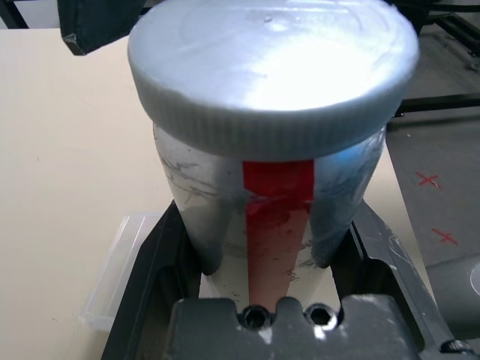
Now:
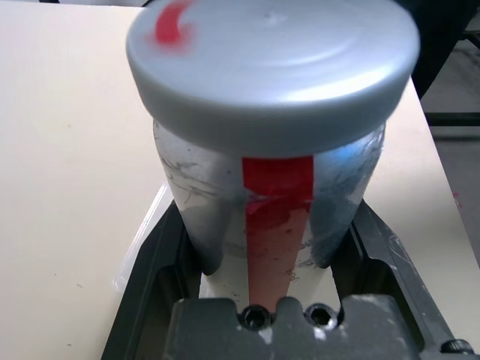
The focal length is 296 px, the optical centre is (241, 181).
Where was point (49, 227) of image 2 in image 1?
[28, 266]
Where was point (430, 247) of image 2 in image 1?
hidden
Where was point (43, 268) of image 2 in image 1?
[24, 308]
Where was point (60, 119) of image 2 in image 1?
[31, 151]
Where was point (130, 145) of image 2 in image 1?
[103, 173]
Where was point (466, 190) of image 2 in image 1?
[445, 172]
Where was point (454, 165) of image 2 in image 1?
[433, 148]
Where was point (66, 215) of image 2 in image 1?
[44, 252]
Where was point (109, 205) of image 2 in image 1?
[86, 236]
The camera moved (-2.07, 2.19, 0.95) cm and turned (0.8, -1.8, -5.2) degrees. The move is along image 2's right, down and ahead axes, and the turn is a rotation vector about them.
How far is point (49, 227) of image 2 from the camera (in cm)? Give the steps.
Match in image 1: (28, 266)
Lens distortion: small
With the camera's turn undone = (28, 266) rotated by (-0.8, 1.8, 5.2) degrees = (34, 250)
Disparity in y = 250 - 227 = 23 px
Pixels from centre = 250 - 181 = 69 px
Depth = (focal length * move down - pixels from centre * move ahead) / disparity = (296 * 2.19 - 69 * 0.95) / 23 = (648.24 - 65.55) / 23 = 582.69 / 23 = 25.3 cm
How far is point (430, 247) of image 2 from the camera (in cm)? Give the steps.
Match in image 1: hidden, so can't triangulate
Estimated depth ~ 25.8 cm
